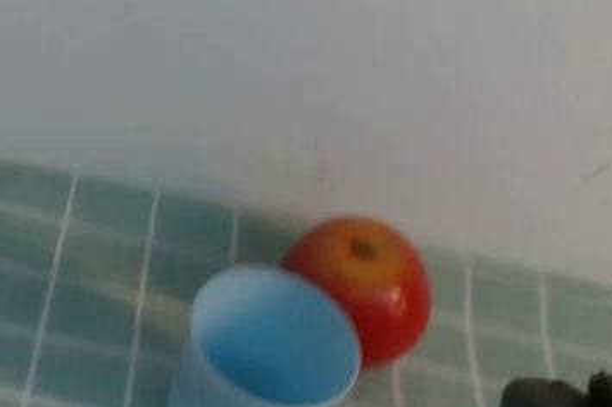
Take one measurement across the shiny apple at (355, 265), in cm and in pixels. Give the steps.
Real span ≈ 7.4 cm
Edge pixels: (320, 223), (416, 340)
Span in the image = √((416 - 320)² + (340 - 223)²) = 151 px
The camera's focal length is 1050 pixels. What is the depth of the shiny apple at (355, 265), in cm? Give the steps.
Distance = focal length × real span / span in the image = 1050 × 7.4 / 151 = 51.5 cm
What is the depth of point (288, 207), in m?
0.619
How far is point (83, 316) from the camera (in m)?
0.525
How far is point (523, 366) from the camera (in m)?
0.580
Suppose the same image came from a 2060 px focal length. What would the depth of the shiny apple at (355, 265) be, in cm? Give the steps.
Distance = focal length × real span / span in the image = 2060 × 7.4 / 151 = 101.0 cm
